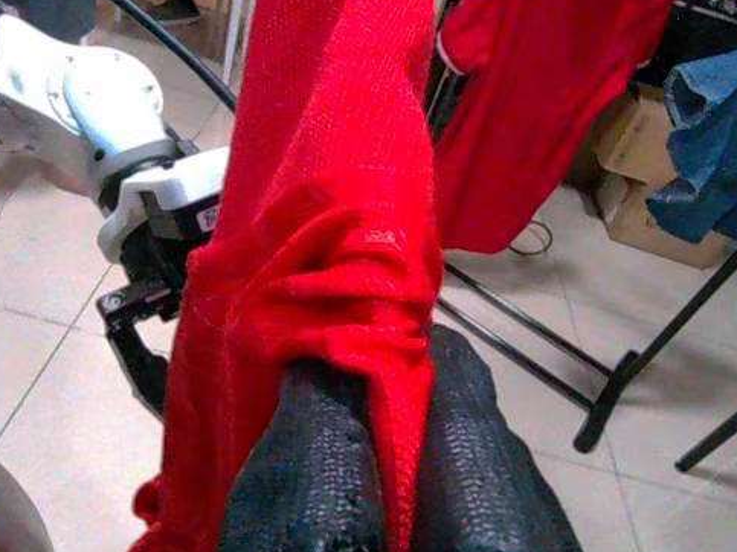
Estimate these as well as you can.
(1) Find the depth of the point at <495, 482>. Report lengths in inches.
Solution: 2.4 in
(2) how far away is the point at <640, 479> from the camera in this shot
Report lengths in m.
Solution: 1.159 m
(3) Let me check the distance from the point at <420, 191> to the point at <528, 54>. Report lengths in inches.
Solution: 45.9 in
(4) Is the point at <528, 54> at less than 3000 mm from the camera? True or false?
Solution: true
